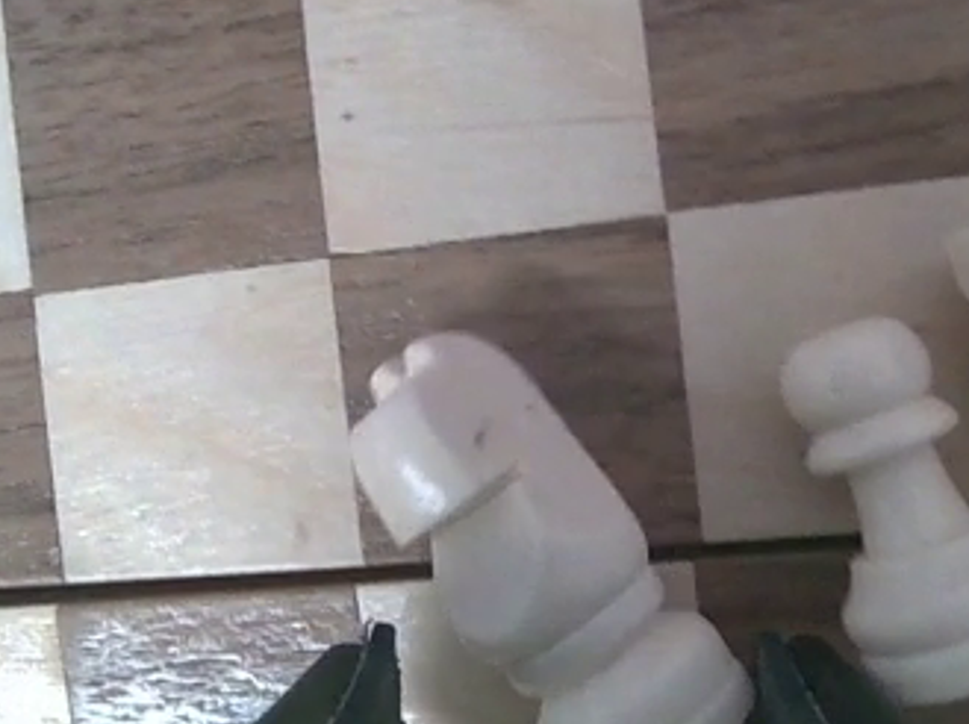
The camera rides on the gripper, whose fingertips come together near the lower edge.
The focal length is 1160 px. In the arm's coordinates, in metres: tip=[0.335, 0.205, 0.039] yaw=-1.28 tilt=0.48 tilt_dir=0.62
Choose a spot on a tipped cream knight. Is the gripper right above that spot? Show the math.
Tipped cream knight: at (540, 575)
Where the gripper would land: (575, 698)
Error right in the picture ≈ -0.002 m
Error up in the picture ≈ 0.012 m
Picture right, in the arm's axes = (cos(yaw), sin(yaw)) = (cos(-1.28), sin(-1.28)) = (0.287, -0.958)
Picture up, in the arm's axes = (-sin(yaw), cos(yaw)) = (0.958, 0.287)
Move = error right · picture right + error up · picture up = -0.002 · (0.287, -0.958) + 0.012 · (0.958, 0.287) = (0.011, 0.005) m
Goal = tip + move = (0.335, 0.205) + (0.011, 0.005) = (0.346, 0.210) m
Distance to move = √(0.011² + 0.005²) = 0.012 m
Lined up (within 0.02 m)? 0.012 < 0.02, so yes
